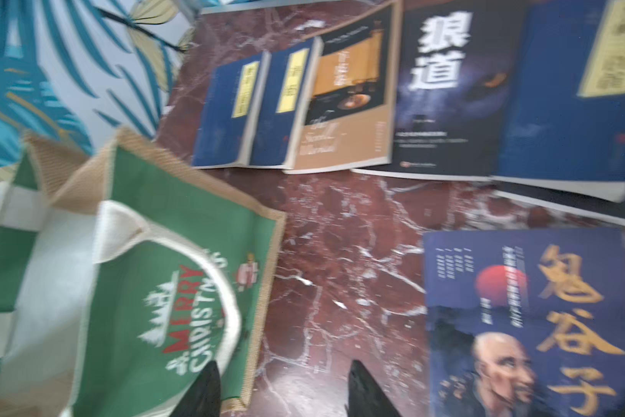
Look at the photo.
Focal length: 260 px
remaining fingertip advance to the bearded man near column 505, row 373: 9.4 cm
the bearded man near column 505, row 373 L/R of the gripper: Right
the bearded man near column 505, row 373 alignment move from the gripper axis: 20.3 cm right, then 12.9 cm down
